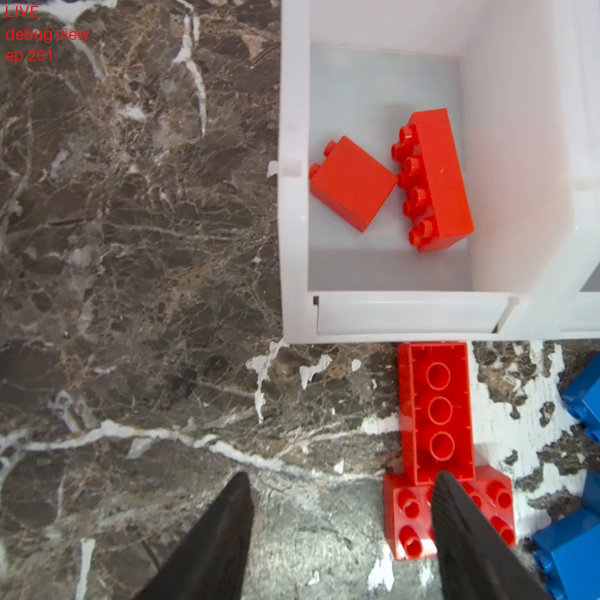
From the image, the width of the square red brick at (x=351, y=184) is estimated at 0.038 metres.
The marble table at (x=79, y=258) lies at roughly 0.179 metres from the camera.
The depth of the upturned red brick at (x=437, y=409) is 0.175 metres.
